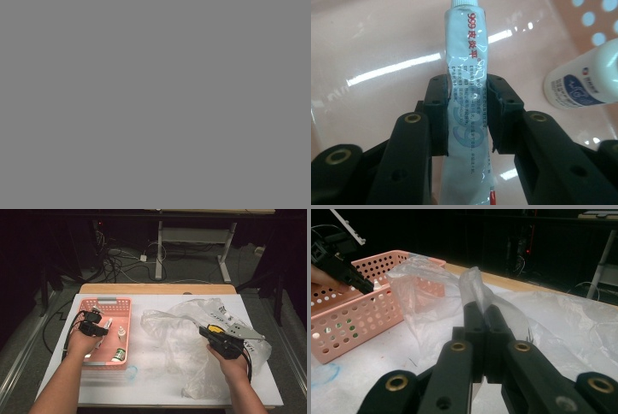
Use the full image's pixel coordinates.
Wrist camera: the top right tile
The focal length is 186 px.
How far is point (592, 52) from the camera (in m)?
0.093
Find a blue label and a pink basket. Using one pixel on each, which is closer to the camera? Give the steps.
Blue label: pixel (580, 90), depth ≈ 10.0 cm
Pink basket: pixel (361, 51), depth ≈ 13.1 cm
Comparison: 10.0 < 13.1
Closer: blue label
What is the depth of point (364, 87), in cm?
12.9
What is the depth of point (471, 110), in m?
0.097
